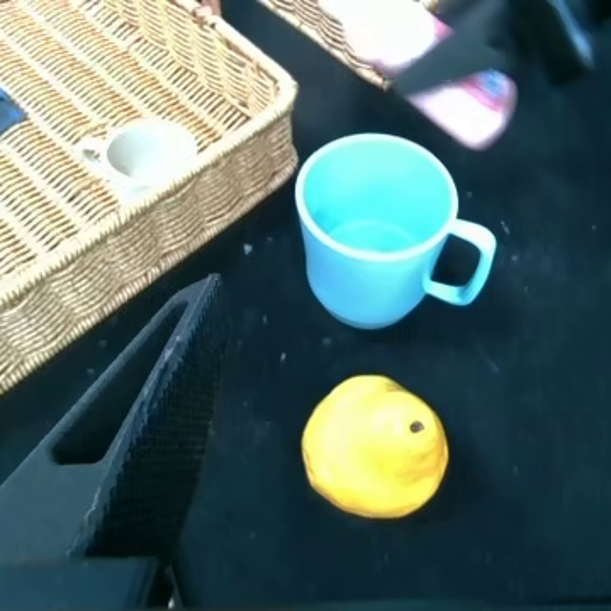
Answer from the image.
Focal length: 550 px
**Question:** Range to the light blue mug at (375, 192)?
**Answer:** Relative to the camera, the light blue mug at (375, 192) sits at a depth of 321 millimeters.

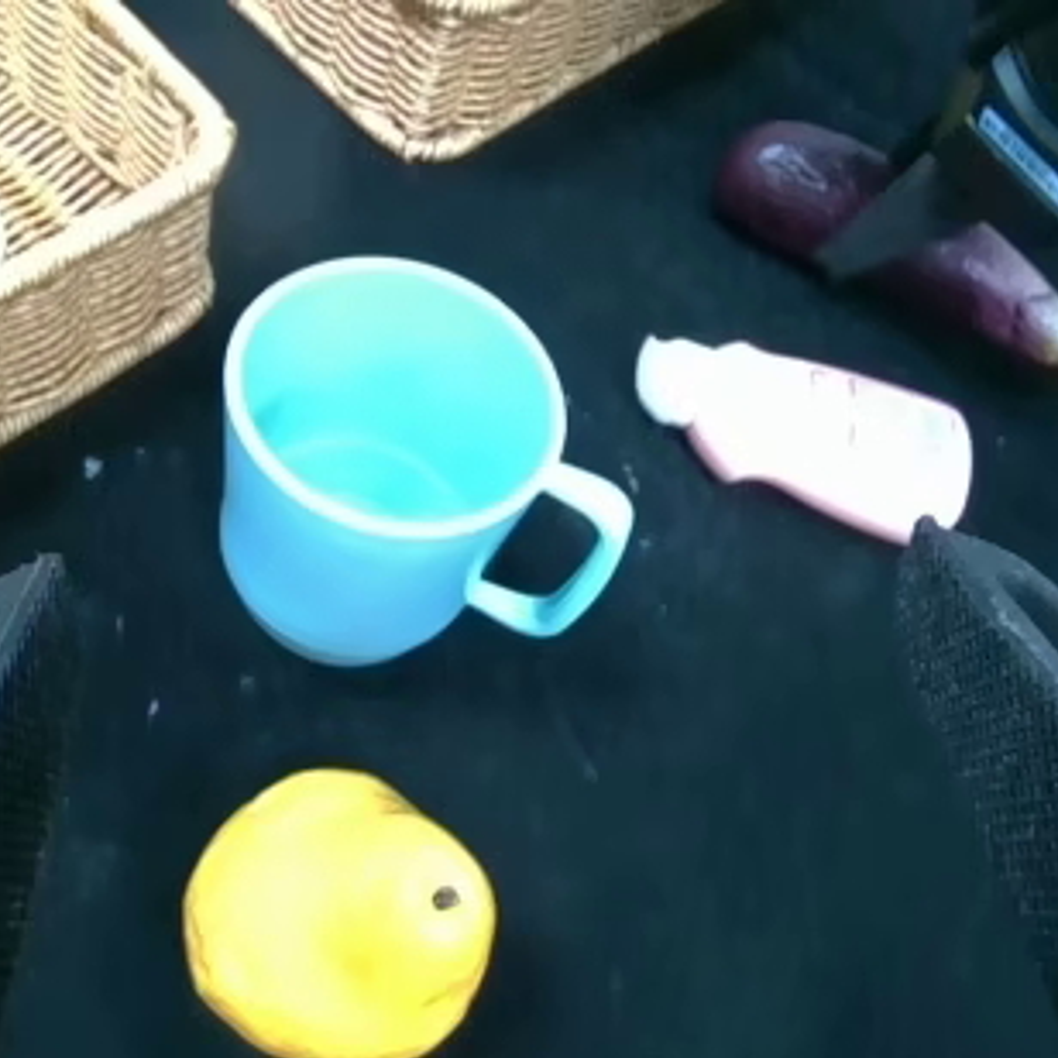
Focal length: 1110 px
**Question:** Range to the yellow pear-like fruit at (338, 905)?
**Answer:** Relative to the camera, the yellow pear-like fruit at (338, 905) sits at a depth of 234 millimeters.

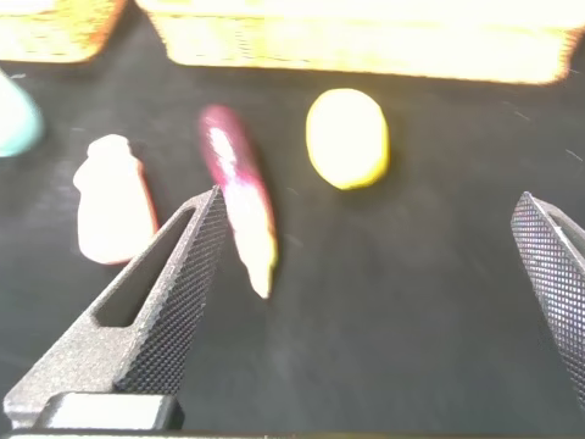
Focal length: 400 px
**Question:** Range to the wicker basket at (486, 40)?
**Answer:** Relative to the camera, the wicker basket at (486, 40) sits at a depth of 336 millimeters.

